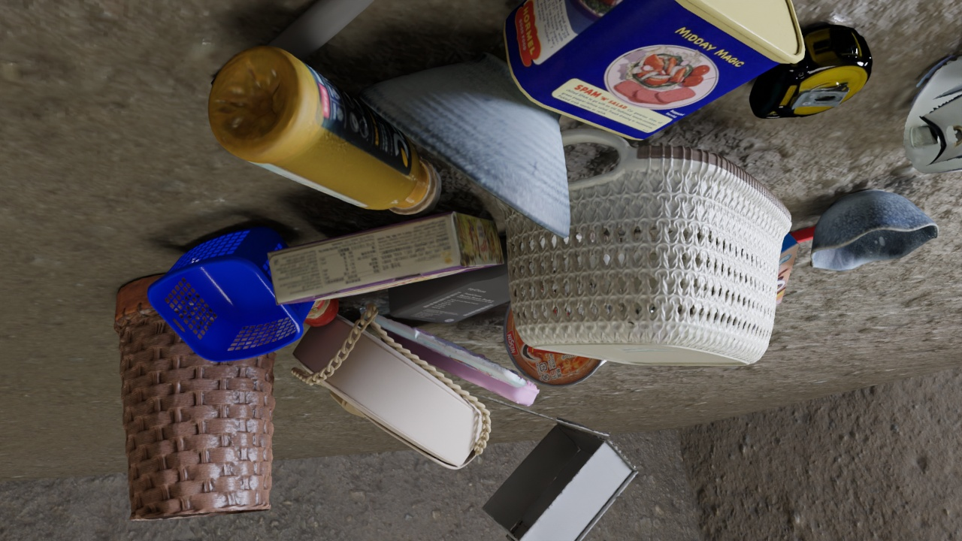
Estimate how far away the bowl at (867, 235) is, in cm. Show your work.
Opposite edges: (811, 251), (936, 223)
Physical size ≈ 12.0 cm
Size in the image = √((936 - 811)² + (251 - 223)²) = 128 px
Focal length ≈ 690 px
Distance = focal length × physical size / size in the image = 690 × 12.0 / 128 = 64.7 cm
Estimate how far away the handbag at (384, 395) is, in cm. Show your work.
Opposite edges: (308, 332), (486, 445)
Physical size ≈ 23.4 cm
Size in the image = √((486 - 308)² + (445 - 332)²) = 211 px
Distance = focal length × physical size / size in the image = 690 × 23.4 / 211 = 76.5 cm
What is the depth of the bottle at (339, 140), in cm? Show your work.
Opposite edges: (221, 68), (431, 208)
Physical size ≈ 14.4 cm
Size in the image = √((431 - 221)² + (208 - 68)²) = 252 px
Distance = focal length × physical size / size in the image = 690 × 14.4 / 252 = 39.4 cm
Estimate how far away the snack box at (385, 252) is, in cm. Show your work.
Opposite edges: (272, 281), (497, 234)
Physical size ≈ 18.1 cm
Size in the image = √((497 - 272)² + (281 - 234)²) = 230 px
Distance = focal length × physical size / size in the image = 690 × 18.1 / 230 = 54.3 cm
